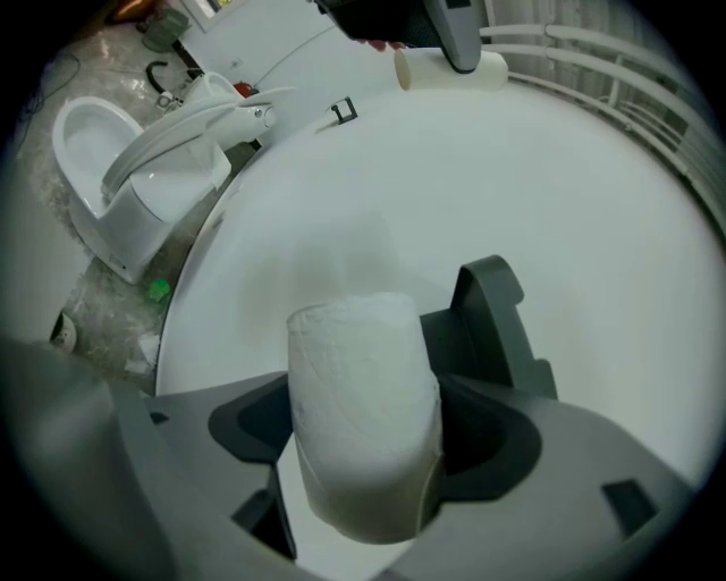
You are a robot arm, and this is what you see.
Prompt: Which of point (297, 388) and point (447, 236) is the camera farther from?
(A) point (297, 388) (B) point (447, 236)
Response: (B)

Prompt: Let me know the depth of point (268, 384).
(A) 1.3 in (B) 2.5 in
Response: (B)

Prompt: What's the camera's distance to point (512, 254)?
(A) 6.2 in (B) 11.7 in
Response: (A)

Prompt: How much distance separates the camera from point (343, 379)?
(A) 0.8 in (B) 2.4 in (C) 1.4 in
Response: (B)

